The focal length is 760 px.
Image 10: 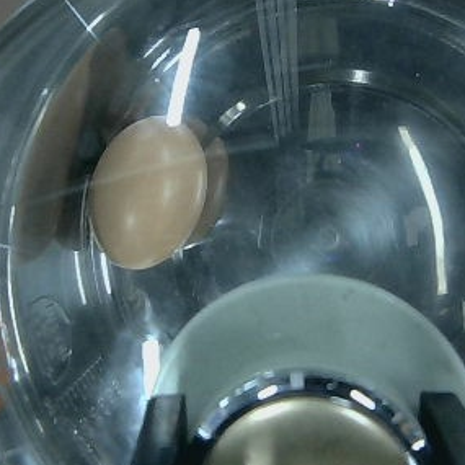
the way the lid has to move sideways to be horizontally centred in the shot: right.
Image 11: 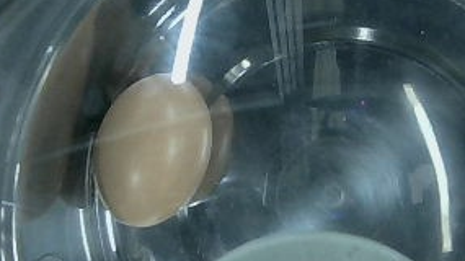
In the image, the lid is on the left.
